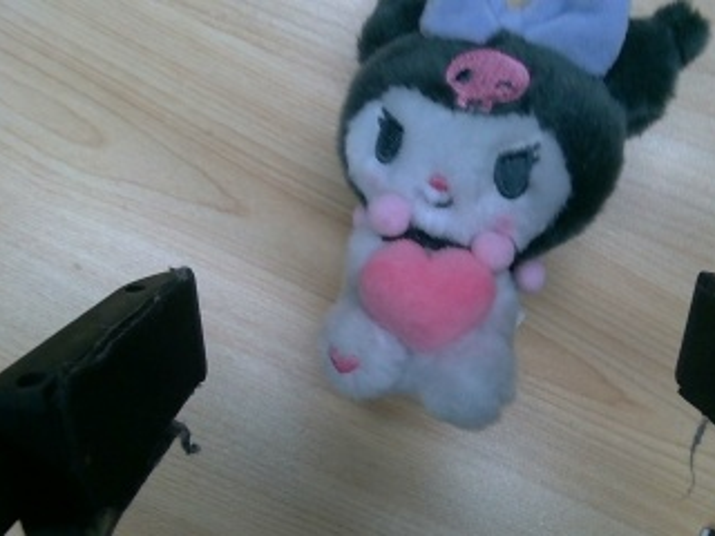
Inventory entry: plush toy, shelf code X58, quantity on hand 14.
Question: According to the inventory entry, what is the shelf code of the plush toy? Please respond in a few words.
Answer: Shelf code X58

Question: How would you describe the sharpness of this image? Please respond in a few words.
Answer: Slightly soft and blurry.

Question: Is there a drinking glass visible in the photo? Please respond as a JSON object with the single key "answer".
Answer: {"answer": "no"}

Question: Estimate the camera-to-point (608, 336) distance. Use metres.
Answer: 0.156

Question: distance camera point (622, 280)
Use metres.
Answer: 0.154

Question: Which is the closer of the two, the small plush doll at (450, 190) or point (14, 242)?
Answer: small plush doll at (450, 190)

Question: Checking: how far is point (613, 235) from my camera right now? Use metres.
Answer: 0.154

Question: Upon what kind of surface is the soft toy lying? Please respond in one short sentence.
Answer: The soft toy is lying on a surface with a light wood grain.

